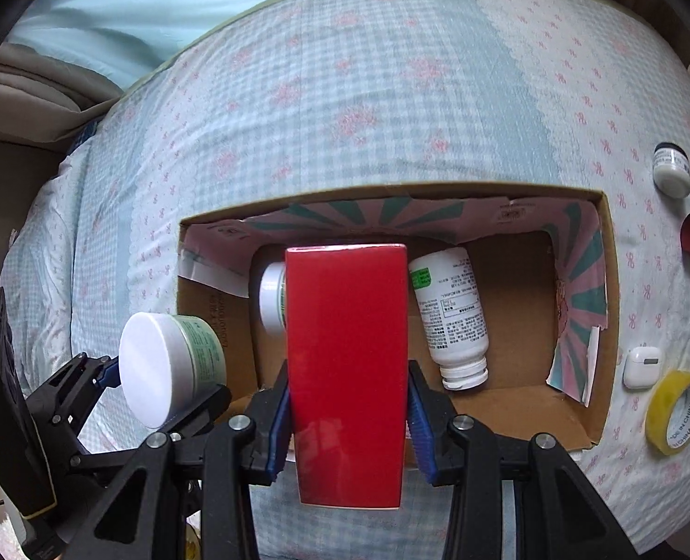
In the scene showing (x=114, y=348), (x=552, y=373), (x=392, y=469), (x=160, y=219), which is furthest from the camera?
(x=114, y=348)

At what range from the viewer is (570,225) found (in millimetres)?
160

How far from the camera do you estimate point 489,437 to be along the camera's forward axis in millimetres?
63

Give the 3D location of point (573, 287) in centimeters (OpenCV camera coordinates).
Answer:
(17.4, 0.3, 16.6)

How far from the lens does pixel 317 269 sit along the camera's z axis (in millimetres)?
98

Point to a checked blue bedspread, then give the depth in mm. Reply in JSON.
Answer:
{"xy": [348, 95], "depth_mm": 271}

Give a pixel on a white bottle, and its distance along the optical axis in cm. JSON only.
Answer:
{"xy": [451, 313], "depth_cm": 19.3}

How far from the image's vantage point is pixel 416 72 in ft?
0.813

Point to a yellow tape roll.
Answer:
(676, 411)

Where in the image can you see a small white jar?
[672,169]

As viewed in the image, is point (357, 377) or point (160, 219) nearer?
point (357, 377)

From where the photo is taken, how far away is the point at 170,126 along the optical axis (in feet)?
1.234

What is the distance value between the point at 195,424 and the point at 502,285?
24.5 cm

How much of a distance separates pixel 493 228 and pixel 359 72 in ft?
0.777

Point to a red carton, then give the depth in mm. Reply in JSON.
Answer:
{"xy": [347, 374], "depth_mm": 92}

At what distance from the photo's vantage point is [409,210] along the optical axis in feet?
0.589

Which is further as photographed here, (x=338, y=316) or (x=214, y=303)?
(x=214, y=303)

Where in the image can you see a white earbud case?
(642,367)

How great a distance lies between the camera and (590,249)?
13.6 centimetres

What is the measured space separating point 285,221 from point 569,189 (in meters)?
0.198

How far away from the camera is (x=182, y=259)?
0.210 metres

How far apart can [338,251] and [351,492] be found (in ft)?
0.298

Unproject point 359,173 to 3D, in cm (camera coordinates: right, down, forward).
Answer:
(1.4, -10.4, 26.4)
